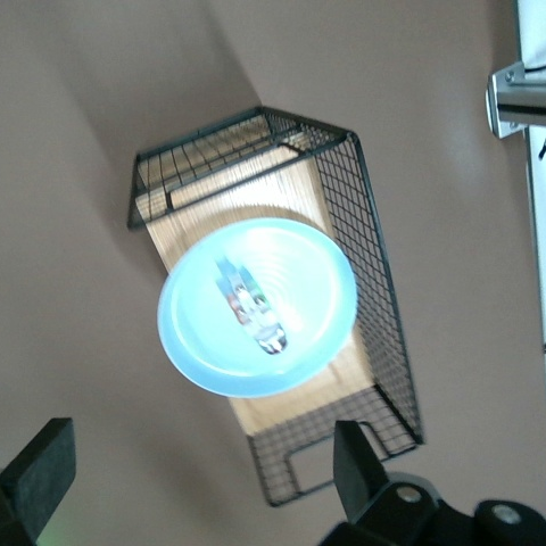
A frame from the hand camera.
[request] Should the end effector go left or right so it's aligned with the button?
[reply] That's right.
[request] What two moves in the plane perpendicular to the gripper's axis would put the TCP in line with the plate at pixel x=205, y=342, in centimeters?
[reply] You'd move 1.6 cm left and 2.3 cm down.
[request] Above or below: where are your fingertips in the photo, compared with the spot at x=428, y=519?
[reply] In the photo, the fingertips are above the spot at x=428, y=519.
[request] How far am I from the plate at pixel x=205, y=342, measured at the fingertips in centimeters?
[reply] 26.1 cm in a straight line.
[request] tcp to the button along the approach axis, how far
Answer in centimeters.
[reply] 21.4 cm more.
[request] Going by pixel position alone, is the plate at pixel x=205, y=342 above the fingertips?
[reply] Yes.
